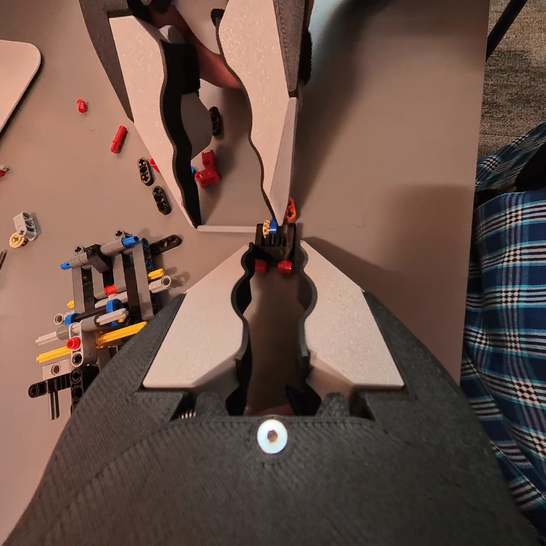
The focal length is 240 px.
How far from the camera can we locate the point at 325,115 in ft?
0.563

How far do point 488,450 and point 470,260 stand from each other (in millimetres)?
124

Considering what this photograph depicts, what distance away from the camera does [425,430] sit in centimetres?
5.4

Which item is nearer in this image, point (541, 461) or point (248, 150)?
point (541, 461)

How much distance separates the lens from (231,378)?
0.071 metres

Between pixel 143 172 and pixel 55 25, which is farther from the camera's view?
pixel 55 25

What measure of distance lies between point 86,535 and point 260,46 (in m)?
0.150

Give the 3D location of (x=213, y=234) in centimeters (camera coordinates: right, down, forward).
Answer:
(-4.1, -2.6, 16.5)

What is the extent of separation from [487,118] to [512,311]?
126.8 centimetres

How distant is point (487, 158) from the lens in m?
0.177

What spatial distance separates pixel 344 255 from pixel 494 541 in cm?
12.3

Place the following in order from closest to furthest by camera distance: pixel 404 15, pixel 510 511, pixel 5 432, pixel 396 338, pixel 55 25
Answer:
1. pixel 510 511
2. pixel 396 338
3. pixel 5 432
4. pixel 404 15
5. pixel 55 25

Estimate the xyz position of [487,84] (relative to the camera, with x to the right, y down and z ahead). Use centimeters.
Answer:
(86.9, -76.4, 96.1)

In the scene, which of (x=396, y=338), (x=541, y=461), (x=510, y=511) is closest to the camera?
(x=510, y=511)

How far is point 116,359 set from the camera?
0.228 ft

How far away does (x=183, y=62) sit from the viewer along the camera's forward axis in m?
0.122

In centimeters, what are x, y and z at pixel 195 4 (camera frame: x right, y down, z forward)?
(-3.7, -12.8, 11.3)

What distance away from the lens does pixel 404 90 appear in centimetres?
16.6

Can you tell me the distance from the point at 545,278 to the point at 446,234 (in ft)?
0.165

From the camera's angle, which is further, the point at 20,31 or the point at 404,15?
the point at 20,31

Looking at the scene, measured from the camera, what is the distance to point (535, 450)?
0.099m

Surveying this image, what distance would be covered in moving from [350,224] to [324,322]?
91 millimetres

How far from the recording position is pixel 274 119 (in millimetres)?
111
